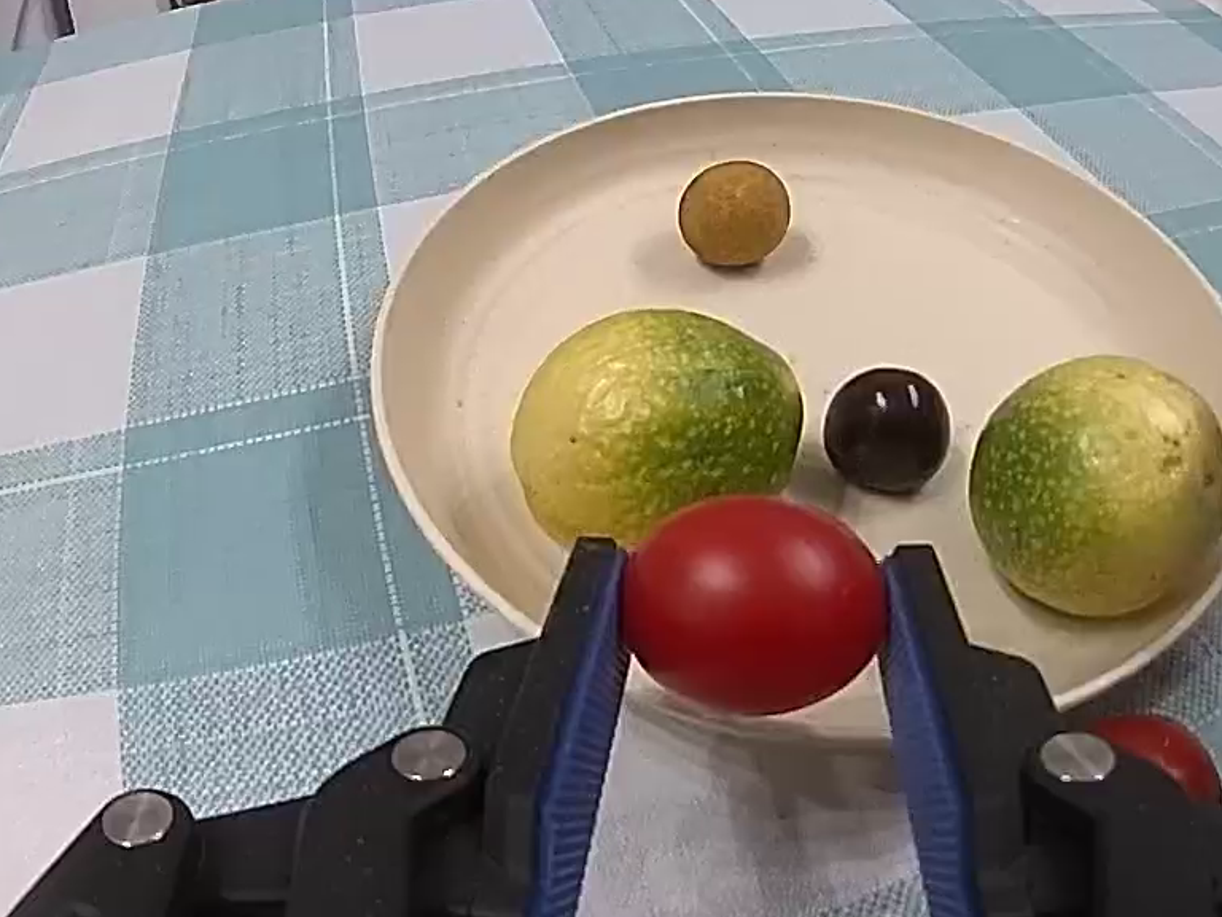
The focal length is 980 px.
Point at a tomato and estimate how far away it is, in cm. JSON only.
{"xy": [748, 599], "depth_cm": 10.5}
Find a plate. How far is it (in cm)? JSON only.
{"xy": [942, 247], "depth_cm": 27.3}
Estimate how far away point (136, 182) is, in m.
0.280
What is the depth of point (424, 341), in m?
0.208
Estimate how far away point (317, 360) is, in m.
0.225
